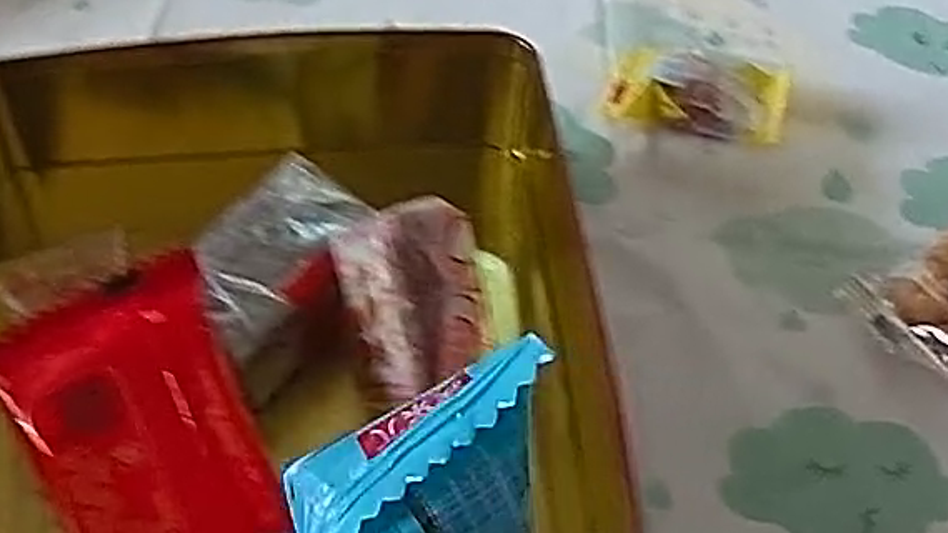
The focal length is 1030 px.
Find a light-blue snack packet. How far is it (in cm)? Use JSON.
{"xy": [425, 493], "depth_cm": 11.1}
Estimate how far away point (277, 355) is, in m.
0.26
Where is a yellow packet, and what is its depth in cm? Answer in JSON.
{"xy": [698, 94], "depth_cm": 32.0}
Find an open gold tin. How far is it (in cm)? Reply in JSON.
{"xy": [172, 112], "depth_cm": 29.9}
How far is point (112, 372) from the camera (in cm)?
22.9
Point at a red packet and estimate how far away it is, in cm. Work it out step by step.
Position in the image: (124, 442)
Opposite edges: (53, 514), (255, 418)
Size in the image = √((255 − 53)² + (514 − 418)²) = 224 px
Actual size ≈ 5.2 cm
Distance from the camera = focal length × actual size / size in the image = 1030 × 5.2 / 224 = 23.9 cm
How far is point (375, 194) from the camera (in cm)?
31.3
